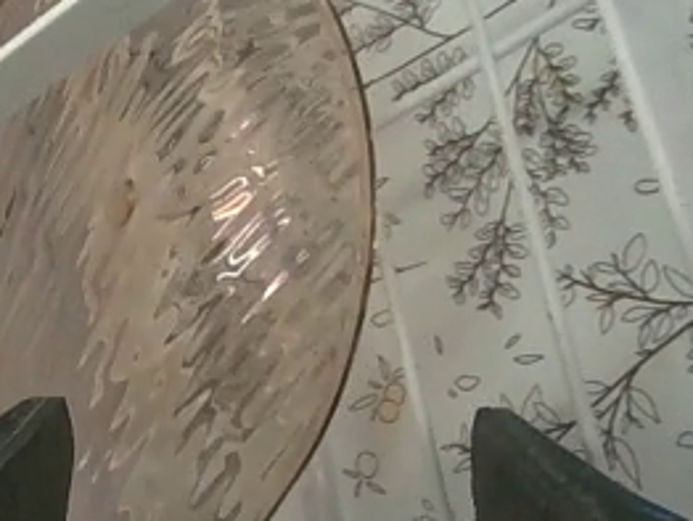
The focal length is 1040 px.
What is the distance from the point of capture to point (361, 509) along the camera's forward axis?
0.704 ft

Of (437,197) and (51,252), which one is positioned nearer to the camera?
(51,252)

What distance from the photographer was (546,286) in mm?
185

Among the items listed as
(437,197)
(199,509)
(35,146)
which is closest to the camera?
(199,509)

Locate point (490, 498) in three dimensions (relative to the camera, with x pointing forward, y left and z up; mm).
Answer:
(136, -19, -31)

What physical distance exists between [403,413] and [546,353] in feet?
0.12

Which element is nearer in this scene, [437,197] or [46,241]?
[46,241]

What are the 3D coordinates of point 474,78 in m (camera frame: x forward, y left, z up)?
(0.200, -0.024, 0.034)

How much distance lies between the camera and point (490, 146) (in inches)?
7.76

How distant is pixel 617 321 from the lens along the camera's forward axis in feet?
0.59

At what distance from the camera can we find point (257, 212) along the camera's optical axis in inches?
6.31

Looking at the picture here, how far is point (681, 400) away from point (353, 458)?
0.07 m

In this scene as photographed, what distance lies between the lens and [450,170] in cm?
20.3

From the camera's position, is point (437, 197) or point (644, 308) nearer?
point (644, 308)

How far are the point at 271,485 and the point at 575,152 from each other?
7.9 centimetres

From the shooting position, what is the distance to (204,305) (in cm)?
16.5

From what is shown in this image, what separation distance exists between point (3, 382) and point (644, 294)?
112mm

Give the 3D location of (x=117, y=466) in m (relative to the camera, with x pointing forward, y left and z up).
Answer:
(0.170, 0.038, -0.034)

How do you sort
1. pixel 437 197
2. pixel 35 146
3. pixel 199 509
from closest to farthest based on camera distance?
pixel 199 509, pixel 35 146, pixel 437 197

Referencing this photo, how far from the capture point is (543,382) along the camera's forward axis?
0.19 metres

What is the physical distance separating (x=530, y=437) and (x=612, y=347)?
2.21 inches

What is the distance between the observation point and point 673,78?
103 mm

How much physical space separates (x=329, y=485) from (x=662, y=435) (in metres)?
0.07
